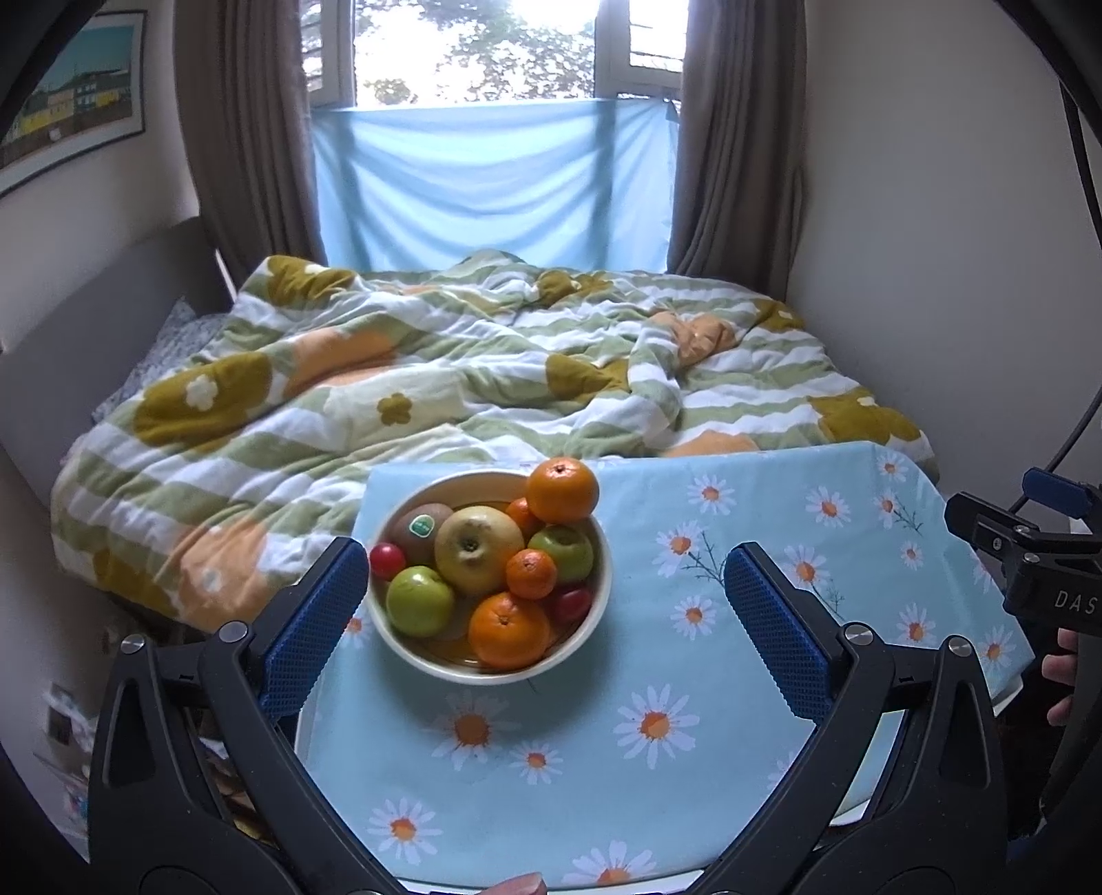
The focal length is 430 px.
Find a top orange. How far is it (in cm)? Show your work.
Pixel: (564, 489)
Edges: (527, 490), (598, 490)
Span in pixels = 598 - 527 = 71 px
True span ≈ 5.5 cm
Depth = focal length × true span / span in pixels = 430 × 5.5 / 71 = 33.3 cm
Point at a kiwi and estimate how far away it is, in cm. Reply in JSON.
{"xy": [414, 529], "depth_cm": 32.7}
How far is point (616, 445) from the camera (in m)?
0.645
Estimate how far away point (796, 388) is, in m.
0.826
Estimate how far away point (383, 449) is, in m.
0.718
